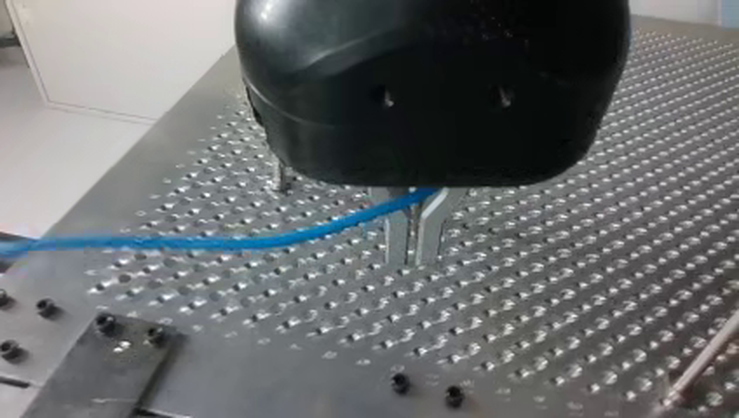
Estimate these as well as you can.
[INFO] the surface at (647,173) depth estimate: 46.9 centimeters.
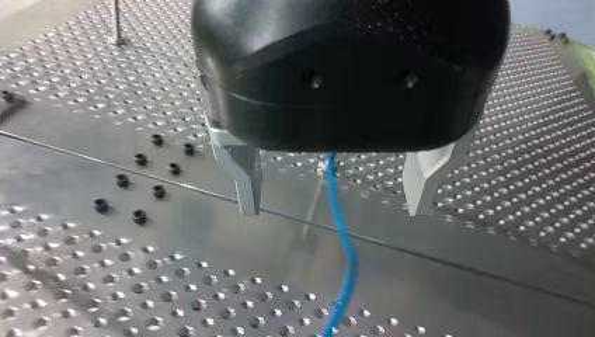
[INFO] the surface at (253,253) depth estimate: 32.1 centimeters.
